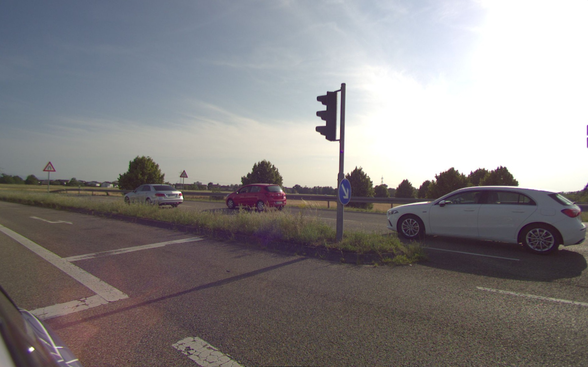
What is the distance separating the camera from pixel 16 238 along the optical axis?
8502 mm

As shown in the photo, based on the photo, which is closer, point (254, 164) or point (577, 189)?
point (577, 189)

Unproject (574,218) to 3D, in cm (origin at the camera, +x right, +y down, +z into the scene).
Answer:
(570, 70, 611)

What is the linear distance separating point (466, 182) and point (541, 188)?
3845 cm

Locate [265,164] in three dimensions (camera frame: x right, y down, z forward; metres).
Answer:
(-2.91, -2.08, 36.89)

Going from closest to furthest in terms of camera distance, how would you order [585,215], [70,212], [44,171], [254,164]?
[585,215]
[70,212]
[44,171]
[254,164]

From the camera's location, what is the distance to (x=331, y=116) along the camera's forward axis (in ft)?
23.6

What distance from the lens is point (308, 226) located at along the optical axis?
750 centimetres

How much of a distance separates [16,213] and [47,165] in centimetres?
827

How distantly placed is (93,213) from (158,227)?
6310mm

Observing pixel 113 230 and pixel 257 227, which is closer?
pixel 257 227

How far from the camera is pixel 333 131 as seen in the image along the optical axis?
717cm

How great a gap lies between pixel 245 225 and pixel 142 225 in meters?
4.60

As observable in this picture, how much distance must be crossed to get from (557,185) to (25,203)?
1161 inches

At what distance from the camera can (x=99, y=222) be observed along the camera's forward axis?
12171 millimetres

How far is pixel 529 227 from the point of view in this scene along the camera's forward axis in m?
6.57

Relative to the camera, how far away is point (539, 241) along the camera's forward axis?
21.2 ft

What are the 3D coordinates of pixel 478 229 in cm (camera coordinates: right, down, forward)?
(444, 108, 719)

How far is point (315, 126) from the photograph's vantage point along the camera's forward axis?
7.30 metres

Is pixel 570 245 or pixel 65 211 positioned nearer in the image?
pixel 570 245

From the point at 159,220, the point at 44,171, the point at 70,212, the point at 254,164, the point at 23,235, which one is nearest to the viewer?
the point at 23,235

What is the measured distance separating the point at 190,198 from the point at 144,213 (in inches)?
195

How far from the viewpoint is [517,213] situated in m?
6.71
